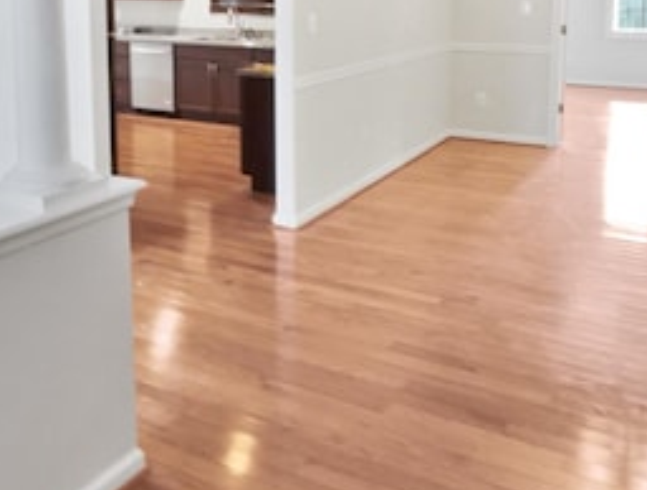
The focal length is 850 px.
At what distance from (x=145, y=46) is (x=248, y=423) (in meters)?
6.97

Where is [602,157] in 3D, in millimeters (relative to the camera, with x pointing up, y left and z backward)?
(759, -2281, -7436)

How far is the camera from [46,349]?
2.21 m

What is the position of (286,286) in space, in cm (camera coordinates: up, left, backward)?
(-20, 20, -425)

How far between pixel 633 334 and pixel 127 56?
6967mm

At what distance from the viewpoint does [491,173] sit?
6807mm

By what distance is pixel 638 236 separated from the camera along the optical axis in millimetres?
5263

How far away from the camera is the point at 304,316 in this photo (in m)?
3.89

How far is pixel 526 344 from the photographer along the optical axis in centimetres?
371

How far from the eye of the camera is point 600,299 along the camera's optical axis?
4254mm

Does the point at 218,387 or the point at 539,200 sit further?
the point at 539,200

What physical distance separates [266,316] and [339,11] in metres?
2.48

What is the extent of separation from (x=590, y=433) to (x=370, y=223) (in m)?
2.52

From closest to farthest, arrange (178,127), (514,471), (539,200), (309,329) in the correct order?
(514,471), (309,329), (539,200), (178,127)

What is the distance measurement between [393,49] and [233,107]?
262cm

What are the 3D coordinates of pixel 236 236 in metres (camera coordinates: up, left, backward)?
(0.06, 0.54, -5.03)

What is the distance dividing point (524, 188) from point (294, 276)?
102 inches

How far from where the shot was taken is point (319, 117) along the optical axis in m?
5.38

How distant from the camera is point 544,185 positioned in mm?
6447

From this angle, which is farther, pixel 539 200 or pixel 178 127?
pixel 178 127

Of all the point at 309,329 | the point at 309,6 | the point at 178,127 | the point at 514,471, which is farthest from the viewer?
the point at 178,127

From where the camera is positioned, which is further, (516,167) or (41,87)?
(516,167)

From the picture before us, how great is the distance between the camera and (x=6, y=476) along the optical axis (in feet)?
7.00
